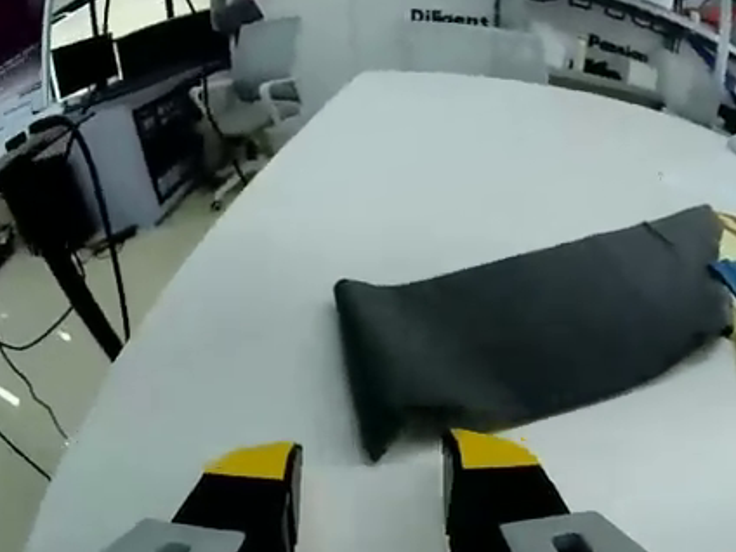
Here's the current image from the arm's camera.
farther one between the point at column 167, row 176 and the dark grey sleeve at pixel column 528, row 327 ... The point at column 167, row 176
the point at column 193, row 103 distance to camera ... 174 centimetres
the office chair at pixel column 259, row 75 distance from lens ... 170 centimetres
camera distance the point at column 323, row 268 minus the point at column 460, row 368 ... 6 centimetres
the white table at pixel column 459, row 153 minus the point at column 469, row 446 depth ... 29 centimetres
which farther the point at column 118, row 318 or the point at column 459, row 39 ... The point at column 118, row 318
